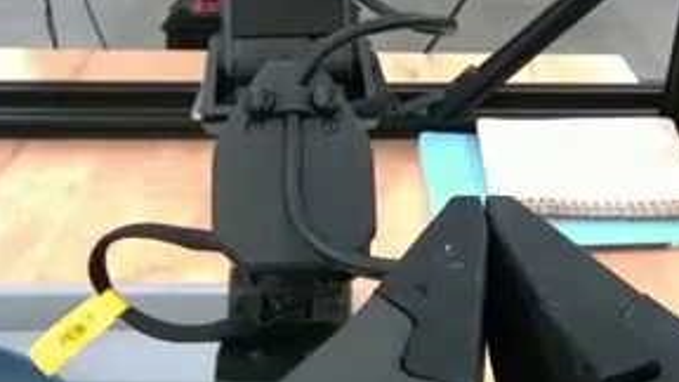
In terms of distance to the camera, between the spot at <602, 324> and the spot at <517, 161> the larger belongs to the spot at <517, 161>.
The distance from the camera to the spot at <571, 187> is 58.7 centimetres.
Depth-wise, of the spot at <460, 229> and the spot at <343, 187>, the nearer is the spot at <460, 229>.
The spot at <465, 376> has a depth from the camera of 6.2 centimetres.
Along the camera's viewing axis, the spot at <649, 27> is 269.5 centimetres out.
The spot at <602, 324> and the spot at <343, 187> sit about 21.3 centimetres from each other.
